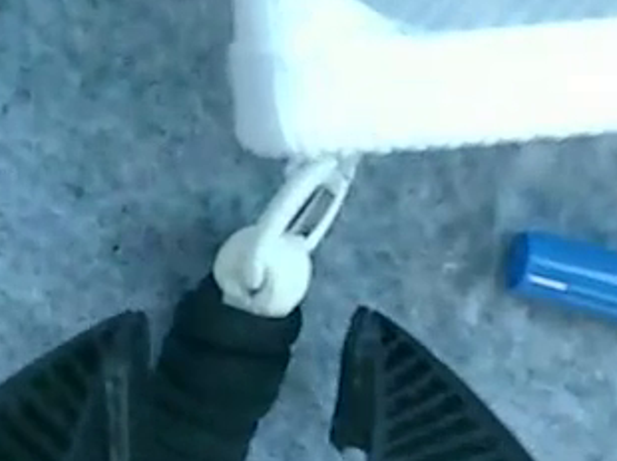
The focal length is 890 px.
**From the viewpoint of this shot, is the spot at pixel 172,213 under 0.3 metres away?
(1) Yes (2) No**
(1)

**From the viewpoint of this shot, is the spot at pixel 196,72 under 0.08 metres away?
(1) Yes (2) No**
(2)

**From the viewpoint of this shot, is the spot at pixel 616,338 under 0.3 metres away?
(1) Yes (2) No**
(1)

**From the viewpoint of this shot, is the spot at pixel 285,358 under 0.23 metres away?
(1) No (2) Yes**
(2)

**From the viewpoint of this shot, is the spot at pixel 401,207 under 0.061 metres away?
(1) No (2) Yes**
(1)

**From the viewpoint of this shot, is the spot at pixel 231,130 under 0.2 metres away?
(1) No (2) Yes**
(2)

